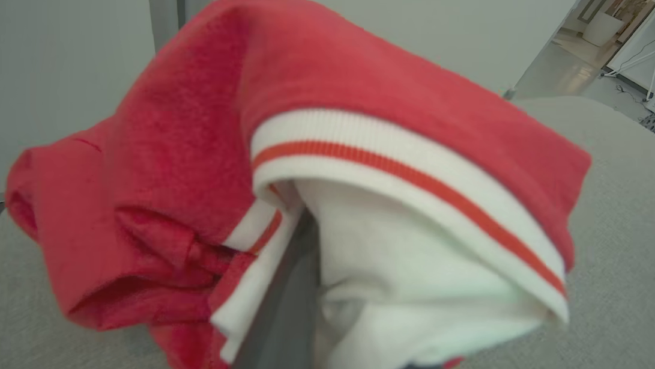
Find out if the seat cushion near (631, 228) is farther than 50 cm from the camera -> No
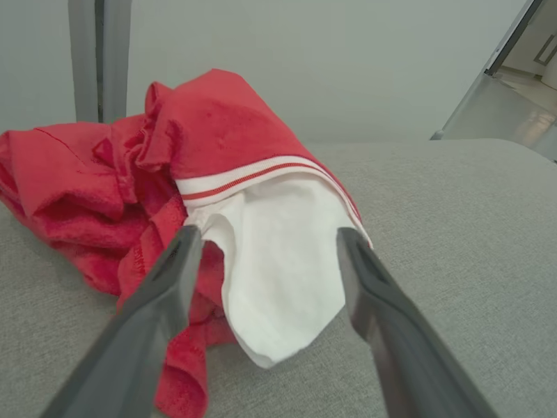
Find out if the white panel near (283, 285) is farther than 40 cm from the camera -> No
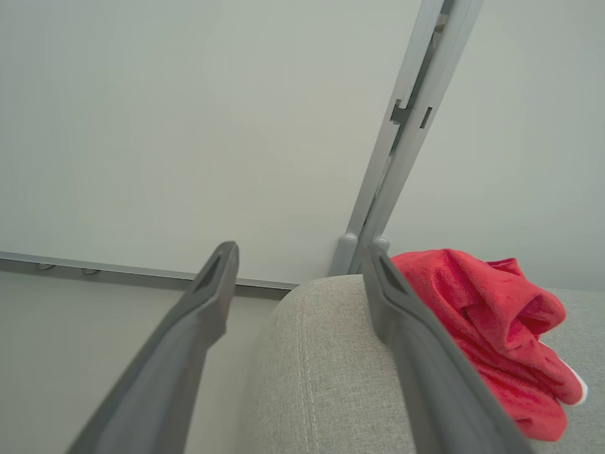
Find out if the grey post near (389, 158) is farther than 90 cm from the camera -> No
